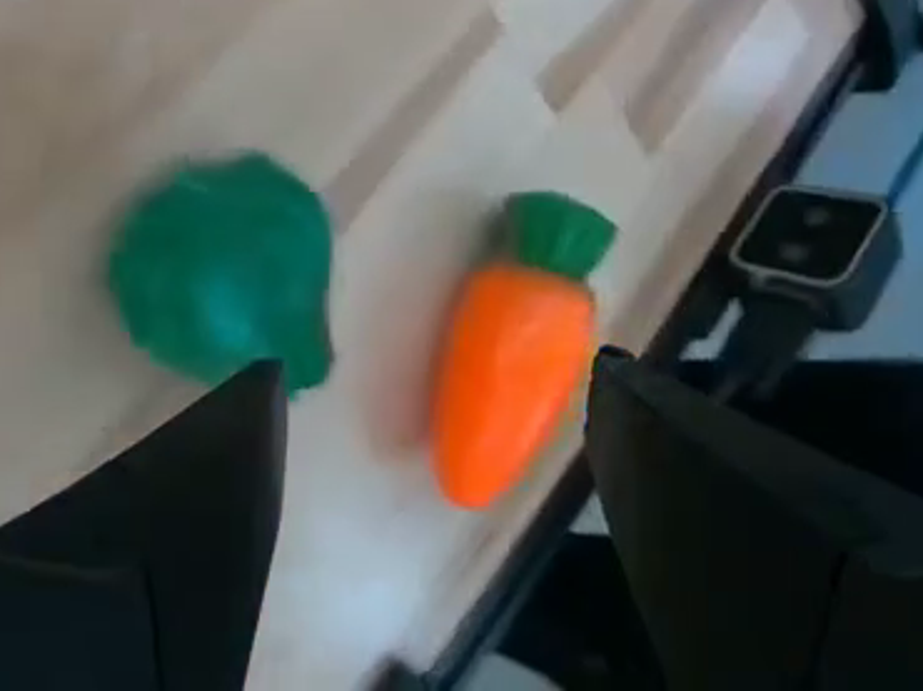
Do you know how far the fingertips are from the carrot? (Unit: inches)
4.5
